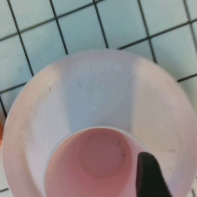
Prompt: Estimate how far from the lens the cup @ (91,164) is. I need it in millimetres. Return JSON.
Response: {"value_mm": 283}

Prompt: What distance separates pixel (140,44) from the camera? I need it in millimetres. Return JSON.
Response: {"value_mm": 289}

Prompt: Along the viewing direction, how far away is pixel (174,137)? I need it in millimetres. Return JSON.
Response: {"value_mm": 281}

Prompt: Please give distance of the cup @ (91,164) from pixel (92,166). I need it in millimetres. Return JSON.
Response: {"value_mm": 3}

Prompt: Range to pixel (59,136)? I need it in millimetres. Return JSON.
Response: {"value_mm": 289}

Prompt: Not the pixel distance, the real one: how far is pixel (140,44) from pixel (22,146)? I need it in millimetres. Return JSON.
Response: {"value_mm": 180}

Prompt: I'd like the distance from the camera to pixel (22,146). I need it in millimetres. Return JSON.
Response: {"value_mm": 284}

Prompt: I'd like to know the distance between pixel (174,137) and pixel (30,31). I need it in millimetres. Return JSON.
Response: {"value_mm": 207}

